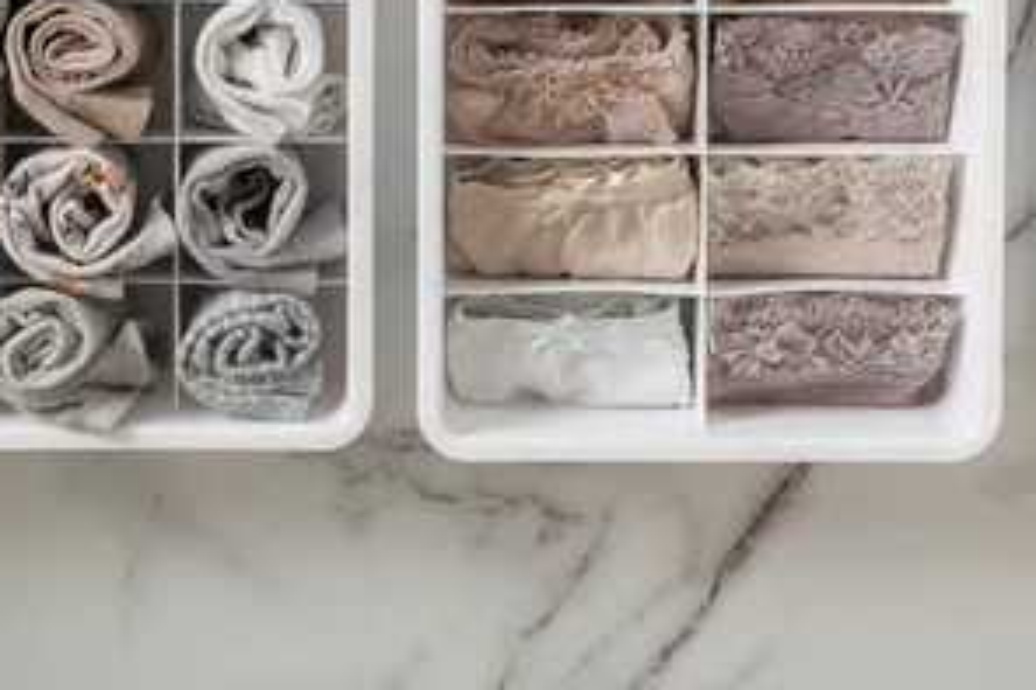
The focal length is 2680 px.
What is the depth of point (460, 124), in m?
1.14
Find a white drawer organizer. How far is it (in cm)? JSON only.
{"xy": [173, 78], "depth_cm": 116.7}
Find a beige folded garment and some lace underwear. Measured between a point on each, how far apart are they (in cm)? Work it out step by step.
Beige folded garment: at (575, 218), depth ≈ 113.9 cm
Lace underwear: at (834, 78), depth ≈ 113.9 cm
Offset across the image ≈ 12.5 cm
Depth offset = 113.9 - 113.9 = 0.0 cm
Total distance = sqrt(offset across the image^2 + depth offset^2) = sqrt(12.5^2 + 0.0^2) = 12.5 cm
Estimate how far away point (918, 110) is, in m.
1.14
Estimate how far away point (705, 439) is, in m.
1.13
